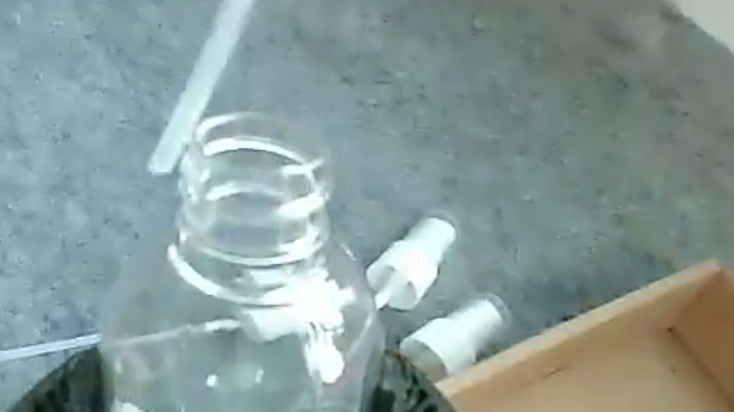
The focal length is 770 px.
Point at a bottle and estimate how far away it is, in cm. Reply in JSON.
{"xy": [242, 344], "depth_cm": 12.1}
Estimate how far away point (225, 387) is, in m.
0.123
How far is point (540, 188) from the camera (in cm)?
34.7
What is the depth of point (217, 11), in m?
0.382
